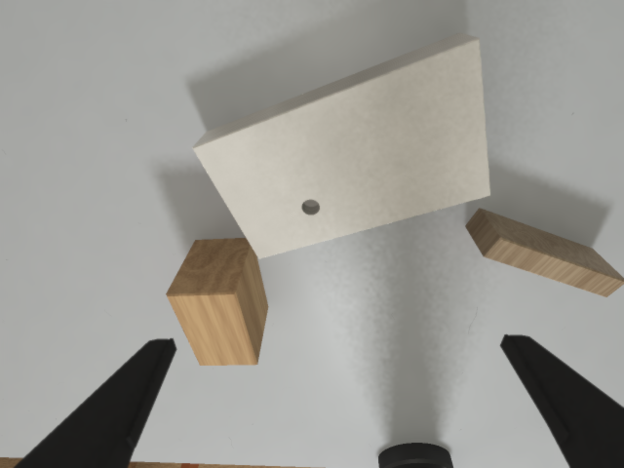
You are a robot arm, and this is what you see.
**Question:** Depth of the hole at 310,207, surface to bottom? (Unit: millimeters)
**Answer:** 9

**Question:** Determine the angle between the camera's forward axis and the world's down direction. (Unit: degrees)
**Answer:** 36

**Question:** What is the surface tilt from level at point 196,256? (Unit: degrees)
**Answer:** 90

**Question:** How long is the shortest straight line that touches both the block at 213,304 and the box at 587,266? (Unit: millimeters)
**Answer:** 139

